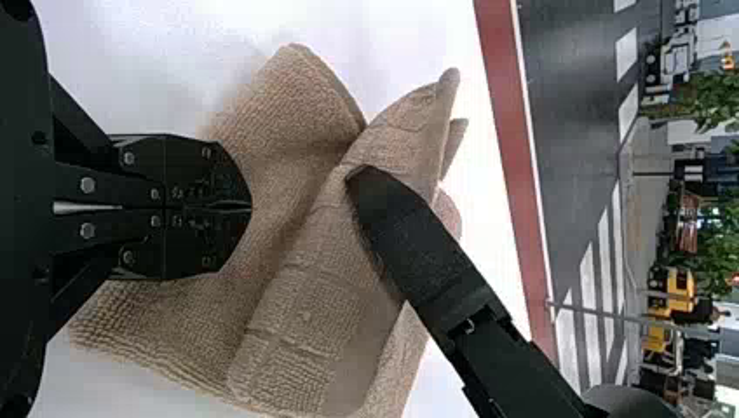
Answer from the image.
Q1. Depth to the surface at <539, 20>, please. Report lengths in metres. Digits only.
A1. 2.64

